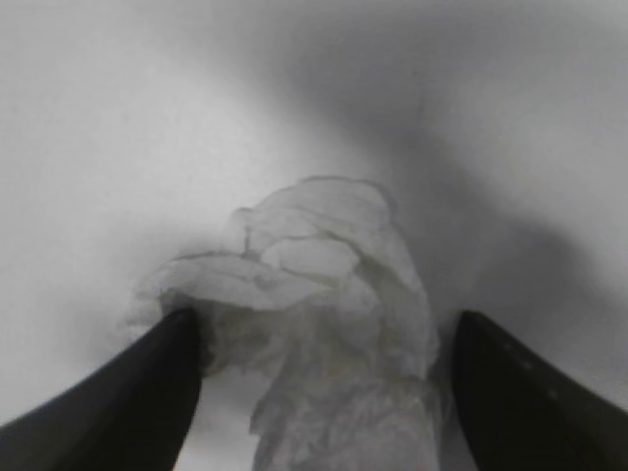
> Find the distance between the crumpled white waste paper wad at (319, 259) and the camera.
About 0.105 m
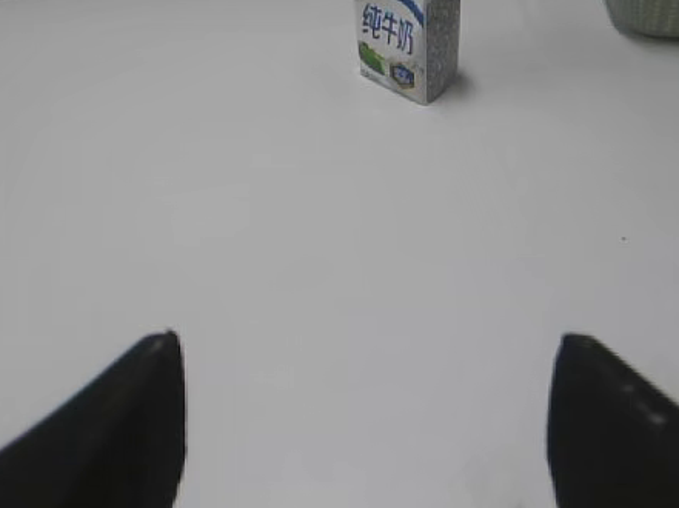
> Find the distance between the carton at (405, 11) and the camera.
About 0.457 m
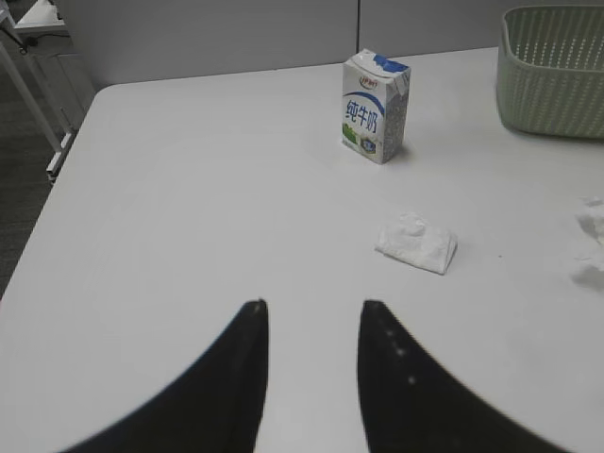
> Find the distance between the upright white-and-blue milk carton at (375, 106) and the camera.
About 0.463 m
